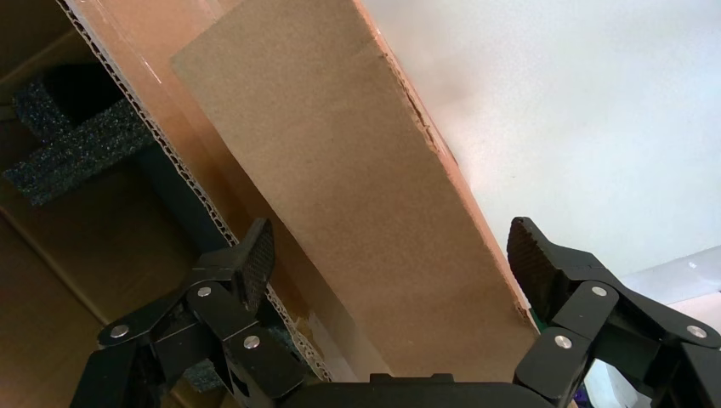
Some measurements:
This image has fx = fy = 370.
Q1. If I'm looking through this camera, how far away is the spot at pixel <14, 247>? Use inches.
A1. 13.0 inches

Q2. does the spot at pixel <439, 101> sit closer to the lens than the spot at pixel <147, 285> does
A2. yep

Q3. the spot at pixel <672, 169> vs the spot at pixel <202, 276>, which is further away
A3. the spot at pixel <672, 169>

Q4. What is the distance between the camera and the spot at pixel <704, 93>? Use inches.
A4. 12.8 inches

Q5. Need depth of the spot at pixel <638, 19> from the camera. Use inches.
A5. 11.9 inches

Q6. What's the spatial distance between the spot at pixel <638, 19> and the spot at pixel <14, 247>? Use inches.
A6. 22.6 inches

